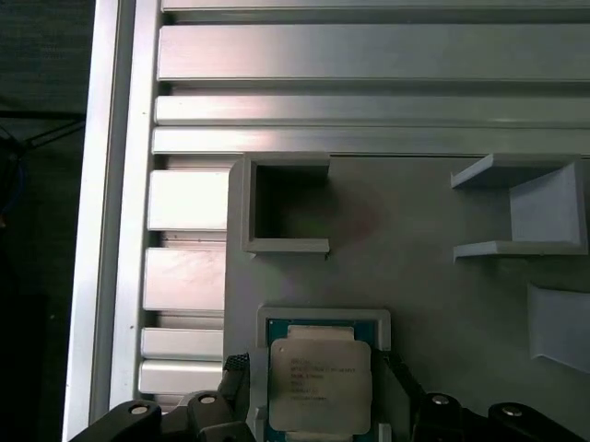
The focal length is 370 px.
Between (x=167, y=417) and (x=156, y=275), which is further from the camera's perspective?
(x=156, y=275)

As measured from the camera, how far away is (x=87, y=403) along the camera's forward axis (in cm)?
17.8

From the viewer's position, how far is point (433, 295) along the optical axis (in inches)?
6.67

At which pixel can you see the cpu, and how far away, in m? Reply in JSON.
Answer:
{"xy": [320, 385], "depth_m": 0.152}

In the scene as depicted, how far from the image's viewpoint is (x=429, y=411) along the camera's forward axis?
0.10 meters

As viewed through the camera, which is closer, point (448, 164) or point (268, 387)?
point (268, 387)

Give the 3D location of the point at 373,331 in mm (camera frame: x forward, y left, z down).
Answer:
(158, -35, 46)

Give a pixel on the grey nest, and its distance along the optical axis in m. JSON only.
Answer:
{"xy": [323, 316], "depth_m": 0.159}

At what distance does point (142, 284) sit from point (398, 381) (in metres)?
0.13

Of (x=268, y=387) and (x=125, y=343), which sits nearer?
(x=268, y=387)

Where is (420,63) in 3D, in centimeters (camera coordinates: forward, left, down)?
(18.8, -6.6, -8.4)

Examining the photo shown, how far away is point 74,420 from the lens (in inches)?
6.96

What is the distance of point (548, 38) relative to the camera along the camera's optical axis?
0.19 m

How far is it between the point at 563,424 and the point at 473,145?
134 mm

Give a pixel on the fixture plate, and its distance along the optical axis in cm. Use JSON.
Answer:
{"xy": [415, 277], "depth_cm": 17.1}

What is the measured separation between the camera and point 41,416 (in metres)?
1.00

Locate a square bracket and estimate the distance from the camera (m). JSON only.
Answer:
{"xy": [249, 203], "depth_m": 0.138}

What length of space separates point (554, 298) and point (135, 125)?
215 mm

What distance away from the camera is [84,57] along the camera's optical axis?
3.697 feet

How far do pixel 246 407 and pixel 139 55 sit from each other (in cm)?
18.2

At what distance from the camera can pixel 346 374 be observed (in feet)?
0.50
